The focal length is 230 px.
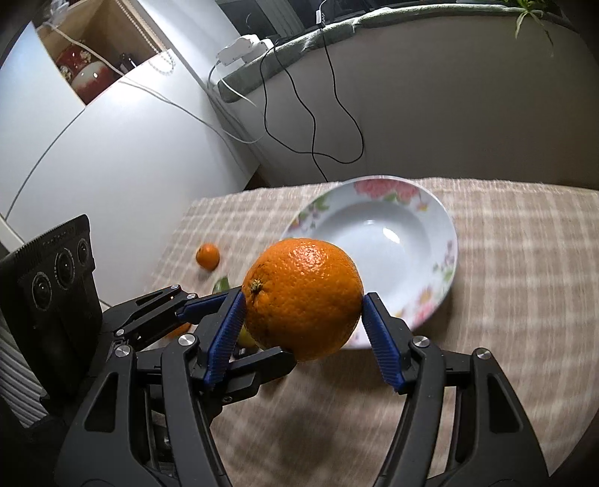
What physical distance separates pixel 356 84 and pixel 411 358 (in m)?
0.52

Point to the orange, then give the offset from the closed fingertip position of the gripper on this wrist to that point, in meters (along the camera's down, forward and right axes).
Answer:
[303, 296], offset (-0.009, -0.025, 0.000)

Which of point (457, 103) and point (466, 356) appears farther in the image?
point (457, 103)

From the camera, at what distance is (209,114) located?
58.5cm

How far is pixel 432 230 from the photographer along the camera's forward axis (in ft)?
0.61

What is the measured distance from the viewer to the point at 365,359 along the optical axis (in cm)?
17.3

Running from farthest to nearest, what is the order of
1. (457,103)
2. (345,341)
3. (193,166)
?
(193,166) > (457,103) > (345,341)

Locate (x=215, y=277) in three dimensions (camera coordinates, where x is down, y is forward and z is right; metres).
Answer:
(0.062, 0.330, -0.129)

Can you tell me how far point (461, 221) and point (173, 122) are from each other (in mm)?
655

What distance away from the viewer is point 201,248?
1.103 ft

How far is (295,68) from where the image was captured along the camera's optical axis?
0.42 m

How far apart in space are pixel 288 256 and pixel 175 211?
526mm

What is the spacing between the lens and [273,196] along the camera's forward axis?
377mm

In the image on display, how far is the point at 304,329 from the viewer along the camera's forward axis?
0.333 ft

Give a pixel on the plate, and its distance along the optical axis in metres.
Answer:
(393, 232), 0.222 metres

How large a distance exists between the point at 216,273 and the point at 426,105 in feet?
1.76

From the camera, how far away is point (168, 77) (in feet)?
1.47

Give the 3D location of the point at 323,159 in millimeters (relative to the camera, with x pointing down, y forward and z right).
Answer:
(-226, 646, 66)

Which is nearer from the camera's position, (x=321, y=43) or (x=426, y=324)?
(x=426, y=324)
